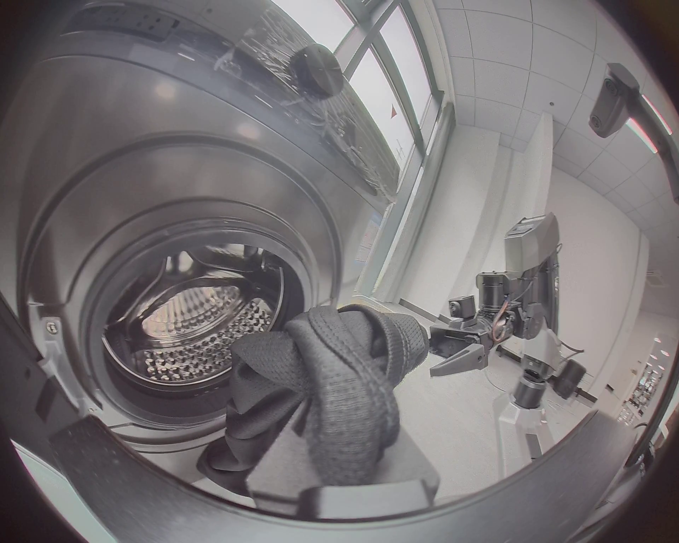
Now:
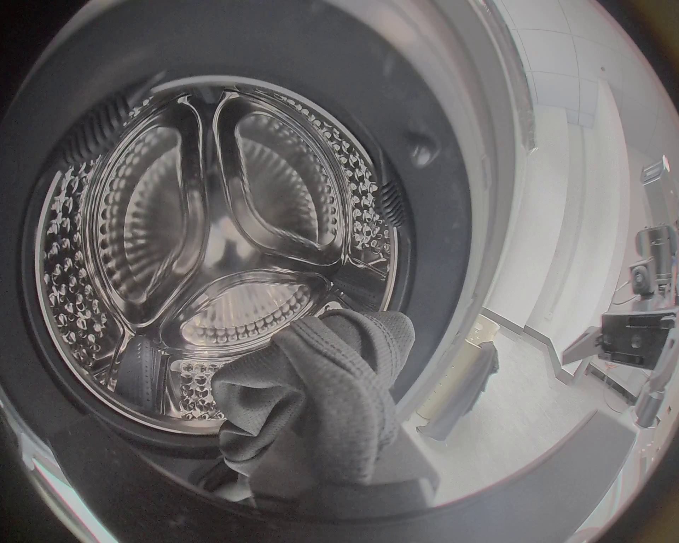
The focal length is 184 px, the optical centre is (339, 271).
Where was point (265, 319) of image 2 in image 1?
[205, 313]
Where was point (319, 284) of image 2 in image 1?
[246, 285]
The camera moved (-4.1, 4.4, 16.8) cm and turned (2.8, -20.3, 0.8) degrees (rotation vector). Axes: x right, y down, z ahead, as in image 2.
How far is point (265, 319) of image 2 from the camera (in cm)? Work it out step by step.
In image 1: (205, 313)
Lens distortion: too large to triangulate
Depth ≈ 37.5 cm
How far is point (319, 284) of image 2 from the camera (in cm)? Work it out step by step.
In image 1: (246, 285)
Lens distortion: small
Corrected for the turn = (246, 285) rotated by (-2.8, 20.3, -0.8) degrees = (318, 293)
Shift in y = 293 − 284 = 9 px, too small to triangulate
Depth ≈ 43.1 cm
